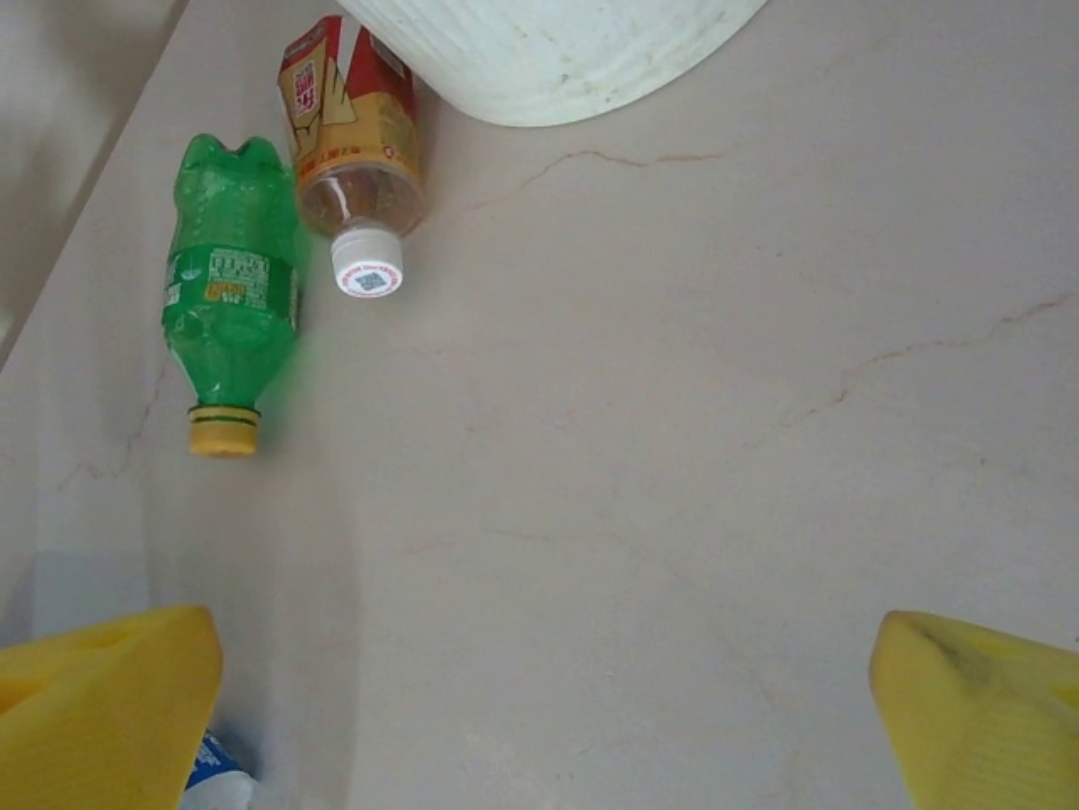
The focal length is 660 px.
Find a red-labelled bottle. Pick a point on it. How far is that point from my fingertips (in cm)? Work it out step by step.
Where the fingertips would meet: pixel (545, 642), depth ≈ 9.4 cm
Red-labelled bottle: pixel (356, 137), depth ≈ 28.7 cm
Ahead = object depth - fingertip depth = 28.7 - 9.4 = 19.3 cm
Right of the fingertips ≈ -7.9 cm
Down from the fingertips ≈ -15.0 cm
Straight-line distance = sqrt(ahead^2 + right^2 + down^2) = sqrt(19.3^2 + (-7.9)^2 + (-15.0)^2) = 25.7 cm
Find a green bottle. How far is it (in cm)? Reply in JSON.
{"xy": [233, 296], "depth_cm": 30.7}
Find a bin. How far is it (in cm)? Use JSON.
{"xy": [540, 51], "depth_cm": 25.1}
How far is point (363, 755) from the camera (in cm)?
26.9
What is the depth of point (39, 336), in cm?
49.0
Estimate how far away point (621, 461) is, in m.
0.247
